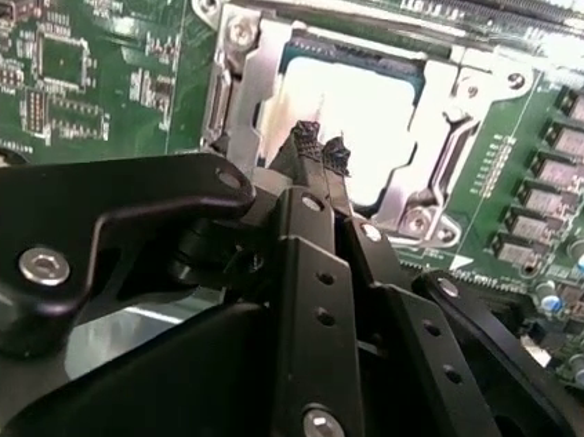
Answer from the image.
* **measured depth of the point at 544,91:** 164 mm
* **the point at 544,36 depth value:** 155 mm
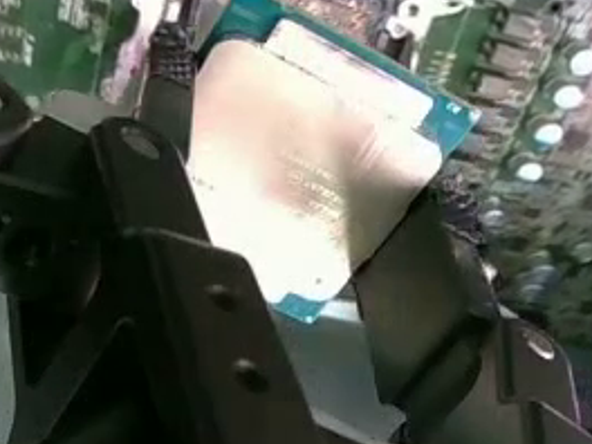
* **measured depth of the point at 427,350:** 133 mm
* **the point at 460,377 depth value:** 124 mm
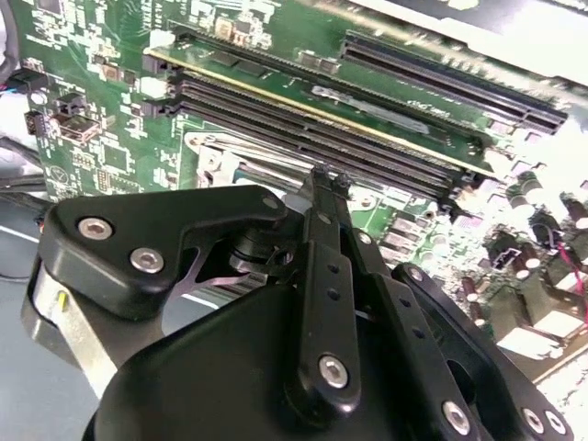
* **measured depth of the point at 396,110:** 148 mm
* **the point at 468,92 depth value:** 138 mm
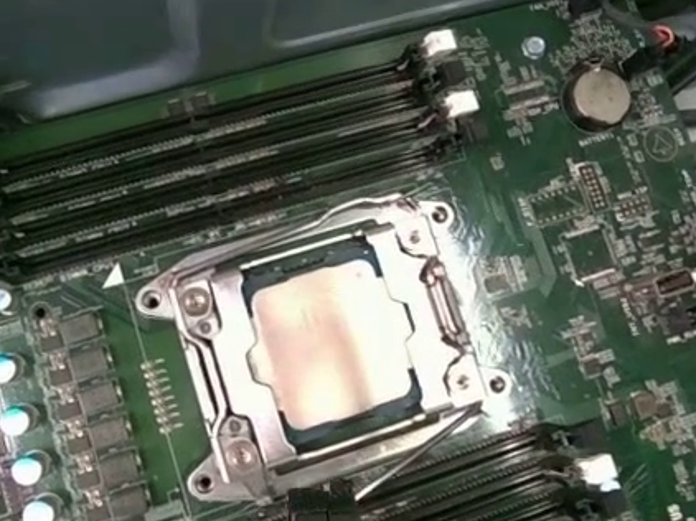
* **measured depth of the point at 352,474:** 195 mm
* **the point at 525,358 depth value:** 212 mm
